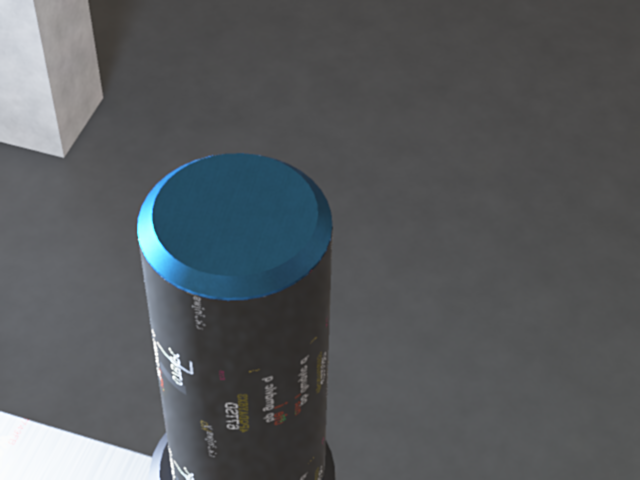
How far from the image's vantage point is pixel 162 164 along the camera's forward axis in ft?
6.40

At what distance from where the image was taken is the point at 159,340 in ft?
1.18

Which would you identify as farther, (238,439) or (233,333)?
(238,439)

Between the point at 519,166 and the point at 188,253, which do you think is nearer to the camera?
the point at 188,253

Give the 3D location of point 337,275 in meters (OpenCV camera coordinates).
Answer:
(0.025, 0.051, 1.809)

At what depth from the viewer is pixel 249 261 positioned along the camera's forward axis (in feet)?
1.08

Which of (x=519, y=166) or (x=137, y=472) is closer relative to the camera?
(x=137, y=472)

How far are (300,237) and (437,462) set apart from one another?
4.313 ft

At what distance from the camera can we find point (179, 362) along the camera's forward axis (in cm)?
35.6

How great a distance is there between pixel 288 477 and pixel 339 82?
1.71m

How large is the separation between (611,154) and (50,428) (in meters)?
1.39

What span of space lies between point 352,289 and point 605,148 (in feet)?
1.64

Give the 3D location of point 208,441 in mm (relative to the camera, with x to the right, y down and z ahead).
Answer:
(-34, 61, 381)

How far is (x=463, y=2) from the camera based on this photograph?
2225 mm

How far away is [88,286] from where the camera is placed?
1789 millimetres

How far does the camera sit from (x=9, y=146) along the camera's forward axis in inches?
77.63

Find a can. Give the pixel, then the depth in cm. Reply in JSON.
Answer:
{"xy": [240, 316], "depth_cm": 33.1}

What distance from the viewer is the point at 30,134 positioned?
1936 millimetres
